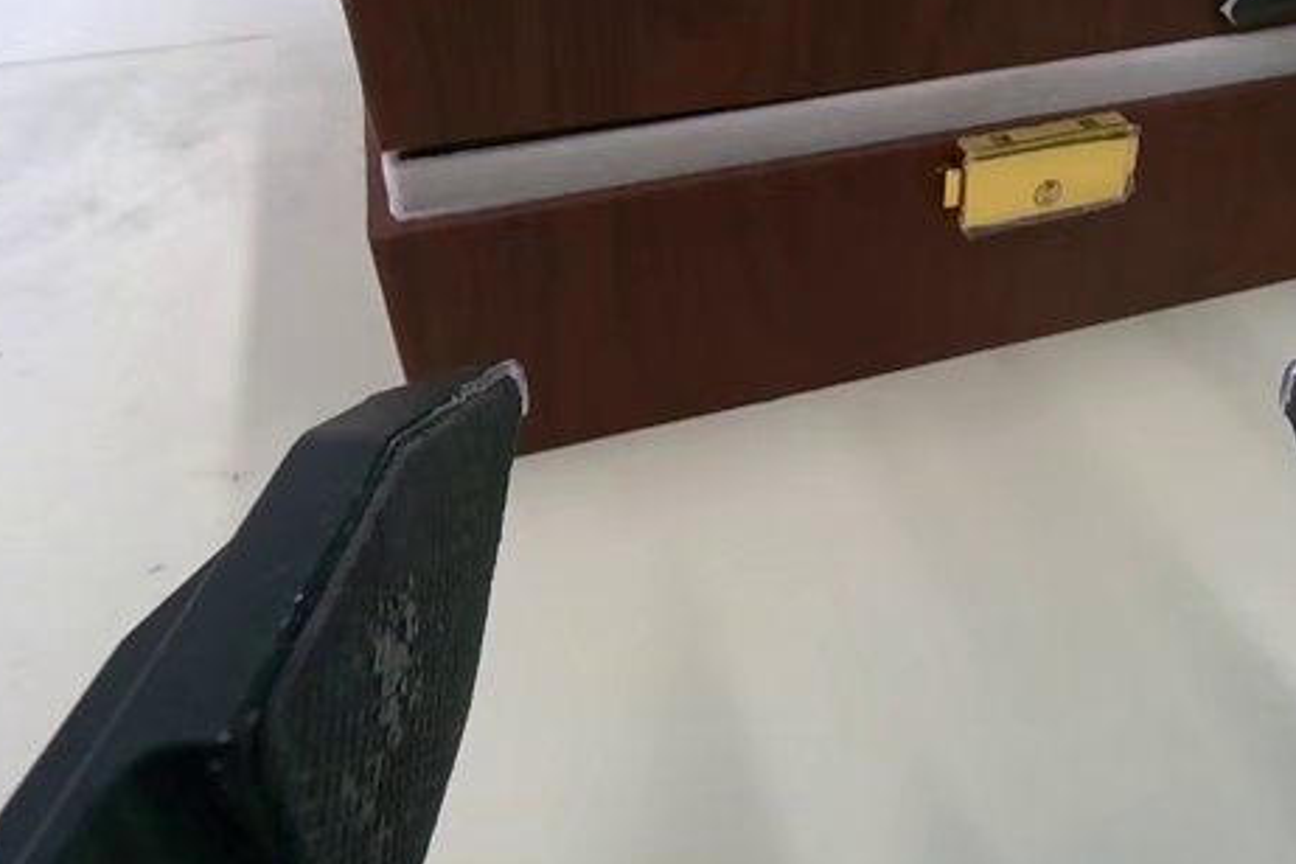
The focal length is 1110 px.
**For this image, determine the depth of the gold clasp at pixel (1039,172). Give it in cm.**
Approximately 19.5 centimeters.

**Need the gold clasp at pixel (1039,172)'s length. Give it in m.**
Approximately 0.037 meters.

